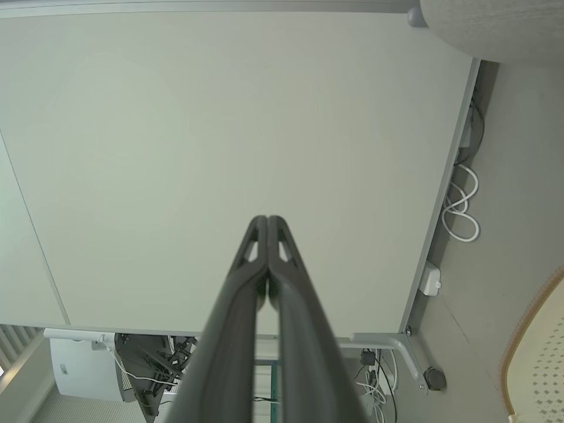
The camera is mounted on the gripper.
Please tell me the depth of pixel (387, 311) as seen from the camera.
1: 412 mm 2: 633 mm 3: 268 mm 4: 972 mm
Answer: 4
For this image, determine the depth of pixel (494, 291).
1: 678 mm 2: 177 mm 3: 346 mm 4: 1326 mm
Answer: 1
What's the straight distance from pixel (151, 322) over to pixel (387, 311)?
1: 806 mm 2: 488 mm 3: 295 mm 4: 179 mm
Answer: 1
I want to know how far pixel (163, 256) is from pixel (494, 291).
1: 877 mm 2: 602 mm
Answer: 1
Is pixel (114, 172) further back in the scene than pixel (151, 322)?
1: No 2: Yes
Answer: 1
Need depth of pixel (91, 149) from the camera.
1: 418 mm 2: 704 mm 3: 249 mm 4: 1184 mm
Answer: 2
